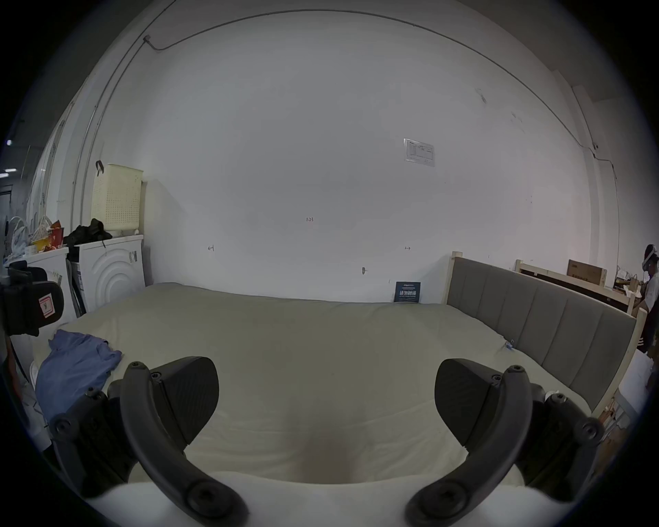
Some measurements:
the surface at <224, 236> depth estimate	43.0 in
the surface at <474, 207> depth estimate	43.7 in
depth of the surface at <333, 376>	19.5 in
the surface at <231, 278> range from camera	44.6 in
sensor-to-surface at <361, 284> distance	46.1 in
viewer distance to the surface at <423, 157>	41.2 in
